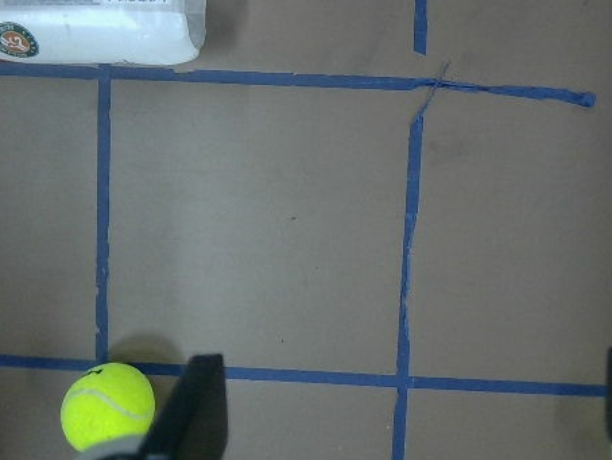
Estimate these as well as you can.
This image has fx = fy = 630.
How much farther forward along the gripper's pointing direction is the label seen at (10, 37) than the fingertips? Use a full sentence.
The along-axis distance from the fingertips to the label seen at (10, 37) works out to 0.269 meters.
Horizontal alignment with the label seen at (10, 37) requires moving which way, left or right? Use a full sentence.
To grasp the label seen at (10, 37), the jaws have to slide left.
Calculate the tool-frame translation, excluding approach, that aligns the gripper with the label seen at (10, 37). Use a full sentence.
The in-plane displacement from the gripper axis to the label seen at (10, 37) amounts to 0.254 meters to the left and 0.099 meters up.
